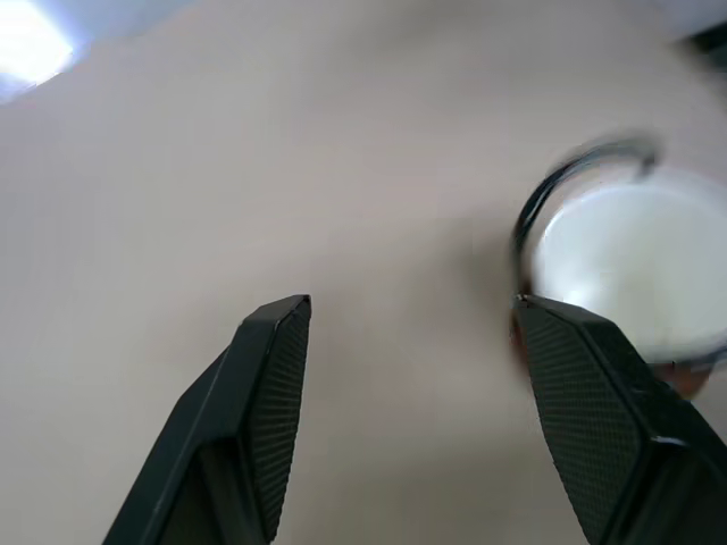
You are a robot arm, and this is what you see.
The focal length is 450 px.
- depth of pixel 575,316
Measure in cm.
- Around 8.0 centimeters.
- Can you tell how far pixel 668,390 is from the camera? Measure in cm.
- Around 6.3 centimeters.
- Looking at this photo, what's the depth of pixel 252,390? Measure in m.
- Around 0.064 meters.
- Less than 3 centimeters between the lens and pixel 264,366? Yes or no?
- No.
